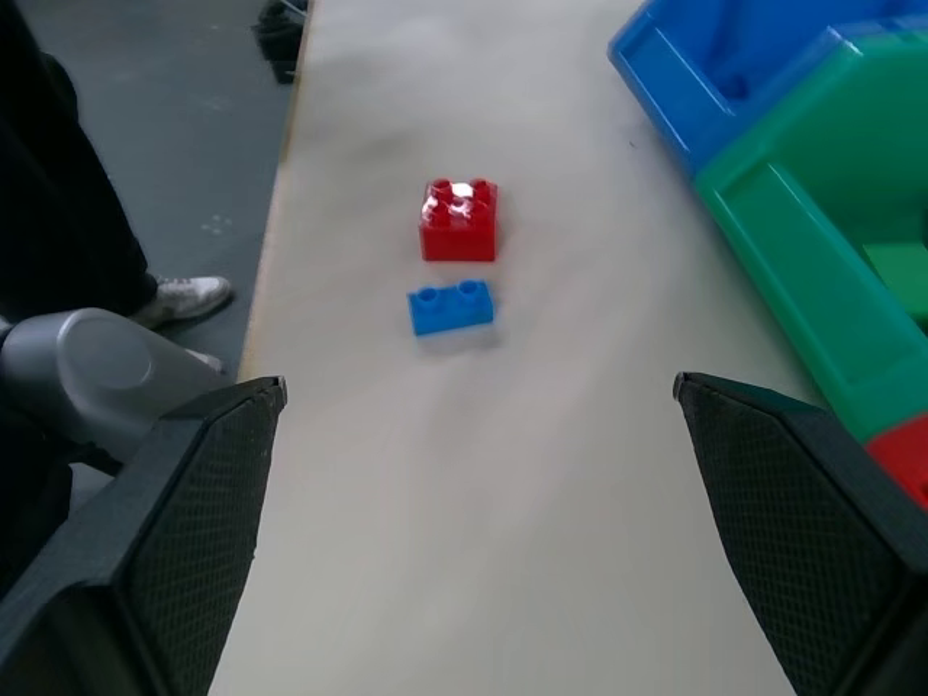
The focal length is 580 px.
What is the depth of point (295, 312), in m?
0.233
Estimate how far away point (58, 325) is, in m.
0.345
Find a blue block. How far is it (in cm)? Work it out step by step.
Position in the image: (451, 305)
Edge pixels: (410, 315), (491, 300)
Span in pixels = sqrt((491 - 410)^2 + (315 - 300)^2) = 82 px
True span ≈ 3.2 cm
Distance = focal length * true span / span in pixels = 580 * 3.2 / 82 = 22.6 cm
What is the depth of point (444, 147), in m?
0.308
